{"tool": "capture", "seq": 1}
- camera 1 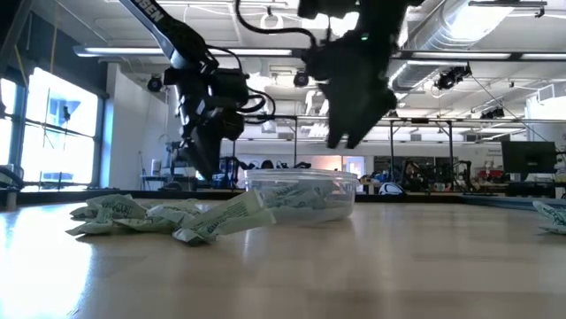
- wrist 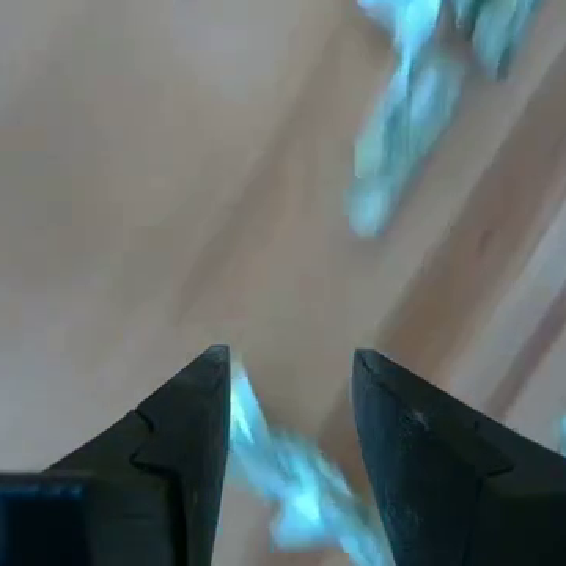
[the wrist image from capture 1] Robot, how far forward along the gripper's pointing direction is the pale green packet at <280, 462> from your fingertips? 1.6 inches
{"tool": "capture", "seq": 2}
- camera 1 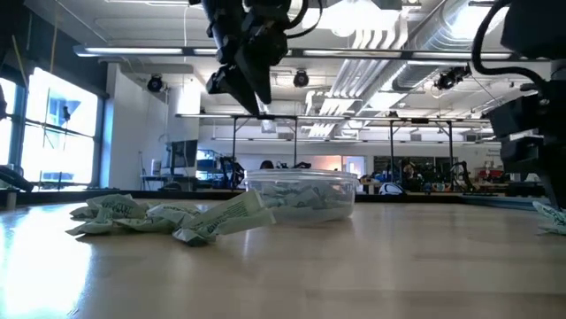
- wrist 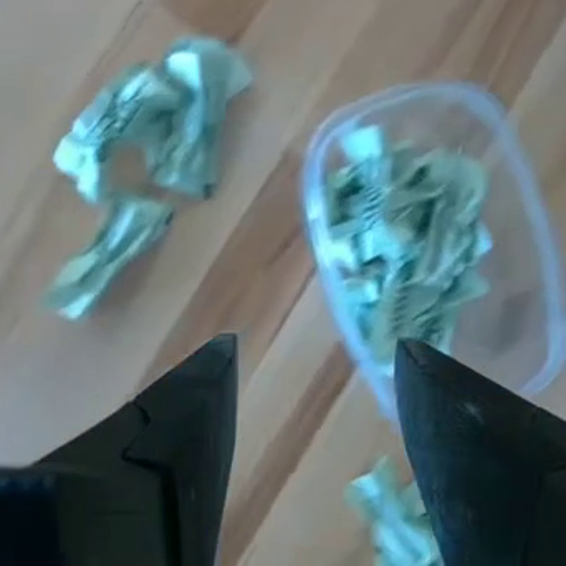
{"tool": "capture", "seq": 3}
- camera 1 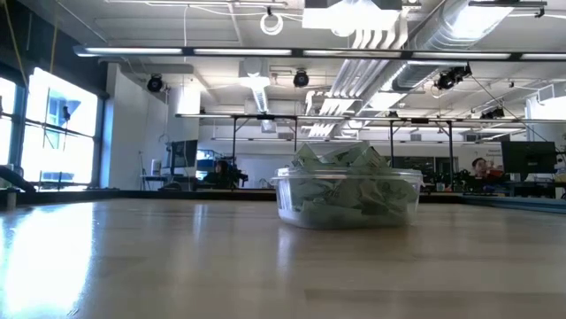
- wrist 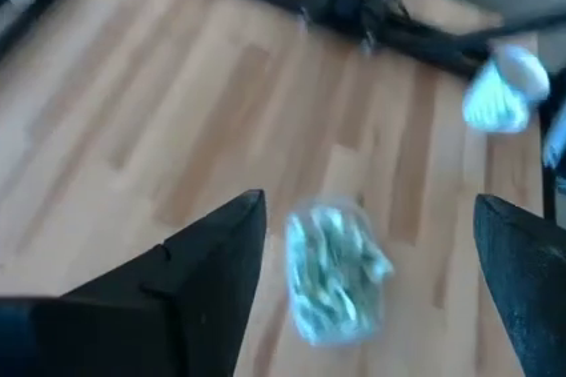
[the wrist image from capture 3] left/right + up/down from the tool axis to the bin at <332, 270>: left 0.7 inches; down 8.8 inches
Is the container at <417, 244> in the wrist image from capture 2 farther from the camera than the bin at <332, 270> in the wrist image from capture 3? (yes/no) no
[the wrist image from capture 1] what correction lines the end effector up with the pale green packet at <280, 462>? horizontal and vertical left 0.0 inches; down 2.2 inches
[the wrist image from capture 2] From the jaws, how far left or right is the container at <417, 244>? right 2.0 inches
